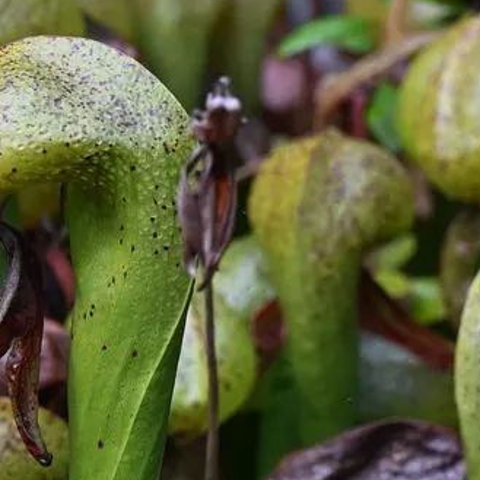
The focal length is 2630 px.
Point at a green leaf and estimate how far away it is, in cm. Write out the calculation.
Position in the image: (330, 34)
Endpoints: (282, 41), (372, 31)
Size in pixels = sqrt((372 - 282)**2 + (41 - 31)**2) = 91 px
Real size ~ 3.8 cm
Distance from the camera = focal length * real size / size in pixels = 2630 * 3.8 / 91 = 109.8 cm
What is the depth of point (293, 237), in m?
0.895
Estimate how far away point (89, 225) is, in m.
0.737
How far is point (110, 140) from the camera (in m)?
0.721
